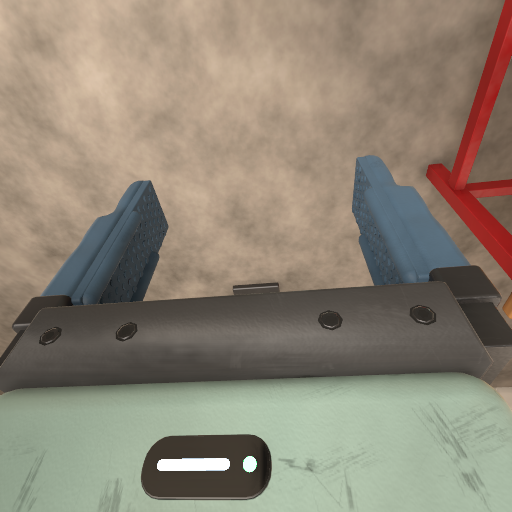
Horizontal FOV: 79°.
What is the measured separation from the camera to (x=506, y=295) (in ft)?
6.55

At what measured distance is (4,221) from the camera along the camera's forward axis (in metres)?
1.71

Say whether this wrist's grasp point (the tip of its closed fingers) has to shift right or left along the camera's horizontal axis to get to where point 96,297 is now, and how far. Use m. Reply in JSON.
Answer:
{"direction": "left", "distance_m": 0.048}

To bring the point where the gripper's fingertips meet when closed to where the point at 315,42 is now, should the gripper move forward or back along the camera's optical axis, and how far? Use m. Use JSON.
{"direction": "forward", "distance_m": 0.974}

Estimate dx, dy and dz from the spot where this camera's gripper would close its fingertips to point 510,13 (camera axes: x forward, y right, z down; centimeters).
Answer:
(72.8, 72.9, -66.4)

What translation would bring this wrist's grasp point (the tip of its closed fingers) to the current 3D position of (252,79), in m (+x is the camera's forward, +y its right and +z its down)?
(1.059, -0.013, -0.665)

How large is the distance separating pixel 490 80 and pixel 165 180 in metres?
1.32

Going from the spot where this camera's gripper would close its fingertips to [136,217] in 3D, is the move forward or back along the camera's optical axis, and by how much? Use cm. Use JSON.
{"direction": "back", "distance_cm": 2.6}

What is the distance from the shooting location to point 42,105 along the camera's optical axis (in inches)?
50.98

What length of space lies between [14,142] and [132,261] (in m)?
1.74

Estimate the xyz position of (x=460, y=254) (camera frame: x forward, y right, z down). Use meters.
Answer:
(0.084, 0.056, 0.000)

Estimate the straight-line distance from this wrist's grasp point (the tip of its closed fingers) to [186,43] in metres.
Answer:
1.27

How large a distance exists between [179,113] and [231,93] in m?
0.24

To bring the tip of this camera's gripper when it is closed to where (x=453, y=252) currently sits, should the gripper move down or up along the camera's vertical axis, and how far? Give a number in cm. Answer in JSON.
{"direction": "down", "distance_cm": 2.9}

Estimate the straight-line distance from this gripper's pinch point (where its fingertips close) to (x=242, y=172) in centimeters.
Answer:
137.5

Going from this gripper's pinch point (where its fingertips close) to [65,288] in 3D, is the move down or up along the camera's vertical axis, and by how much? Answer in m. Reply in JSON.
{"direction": "down", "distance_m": 0.040}

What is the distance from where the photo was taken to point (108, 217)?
0.12 metres

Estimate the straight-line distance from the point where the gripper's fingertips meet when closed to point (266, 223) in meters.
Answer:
1.52

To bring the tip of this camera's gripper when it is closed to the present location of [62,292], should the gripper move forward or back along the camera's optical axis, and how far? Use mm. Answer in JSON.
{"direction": "back", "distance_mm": 58}

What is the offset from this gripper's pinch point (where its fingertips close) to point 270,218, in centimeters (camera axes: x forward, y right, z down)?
(149.4, 7.9, -17.1)
